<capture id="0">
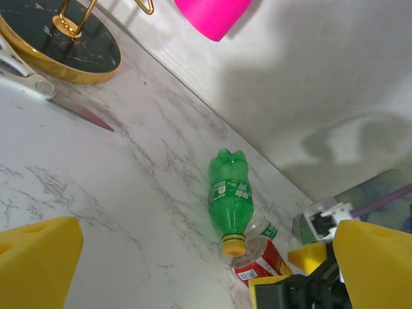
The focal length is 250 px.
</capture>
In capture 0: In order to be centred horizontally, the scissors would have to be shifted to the right.
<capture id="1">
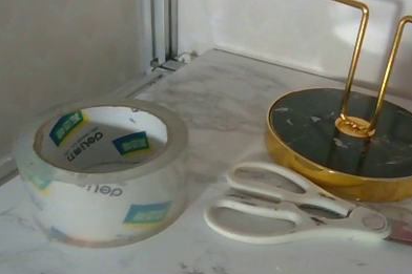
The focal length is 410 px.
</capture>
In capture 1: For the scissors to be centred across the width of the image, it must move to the left.
